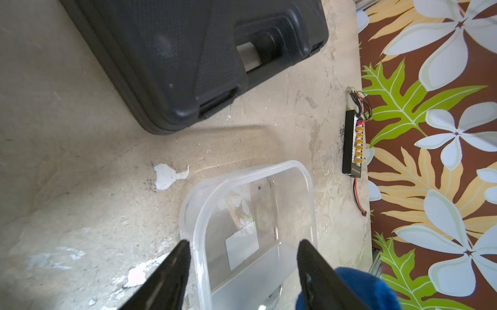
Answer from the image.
The sideways and vertical offset from the gripper's axis to the black hard case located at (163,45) is 4.3 cm left and 9.4 cm up.
Right now, the small connector board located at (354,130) is 40.9 cm from the gripper tips.
